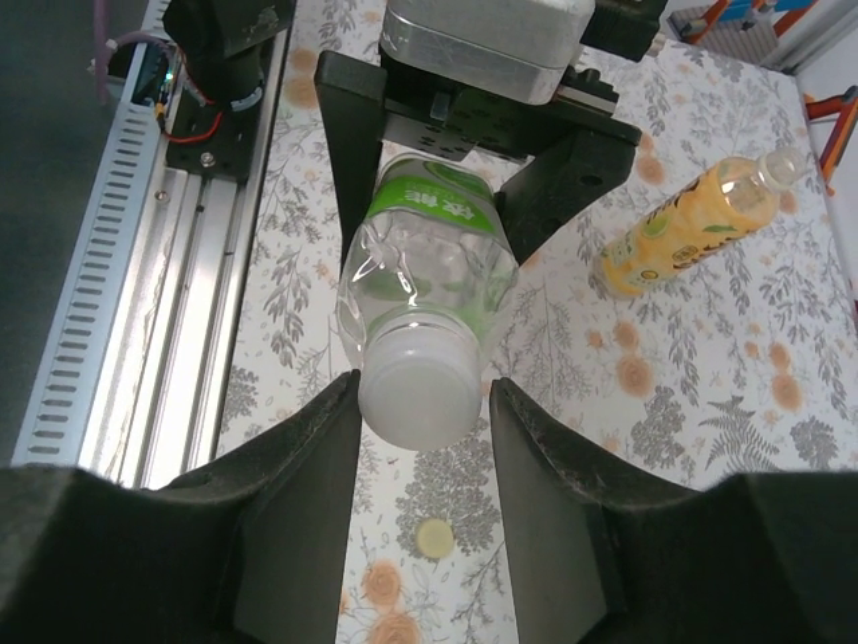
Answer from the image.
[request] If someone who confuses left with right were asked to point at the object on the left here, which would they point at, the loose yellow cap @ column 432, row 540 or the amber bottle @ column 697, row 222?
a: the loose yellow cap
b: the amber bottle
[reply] b
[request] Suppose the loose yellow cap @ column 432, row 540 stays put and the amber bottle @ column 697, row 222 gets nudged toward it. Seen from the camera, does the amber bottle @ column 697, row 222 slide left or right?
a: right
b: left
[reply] b
